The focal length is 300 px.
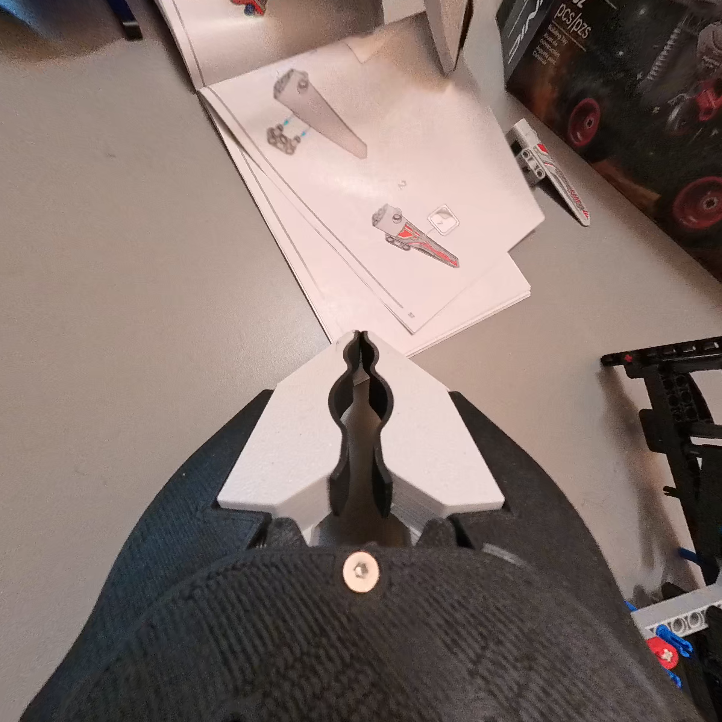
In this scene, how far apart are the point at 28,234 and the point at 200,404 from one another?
0.366 feet

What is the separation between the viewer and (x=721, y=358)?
5.14 inches

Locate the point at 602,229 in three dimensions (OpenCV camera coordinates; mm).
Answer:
(173, -94, 216)

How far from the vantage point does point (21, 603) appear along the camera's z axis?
105 millimetres

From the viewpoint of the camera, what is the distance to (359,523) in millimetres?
133

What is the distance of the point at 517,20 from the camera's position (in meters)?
0.233

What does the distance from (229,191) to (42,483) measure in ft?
0.511

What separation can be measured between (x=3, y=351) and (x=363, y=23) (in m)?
0.263

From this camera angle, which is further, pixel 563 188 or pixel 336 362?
pixel 563 188

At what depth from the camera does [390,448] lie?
7.6 cm

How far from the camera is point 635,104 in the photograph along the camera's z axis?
0.644ft

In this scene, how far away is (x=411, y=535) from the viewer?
0.136m

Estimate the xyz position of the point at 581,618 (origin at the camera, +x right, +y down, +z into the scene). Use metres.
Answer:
(0.033, 0.039, 0.046)

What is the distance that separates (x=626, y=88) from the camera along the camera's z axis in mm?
194

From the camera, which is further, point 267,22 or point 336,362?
point 267,22

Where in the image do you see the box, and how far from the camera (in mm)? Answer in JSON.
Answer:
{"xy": [644, 117], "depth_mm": 197}

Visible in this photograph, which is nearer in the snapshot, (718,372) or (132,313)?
(132,313)

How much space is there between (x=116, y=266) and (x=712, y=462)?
28.6cm
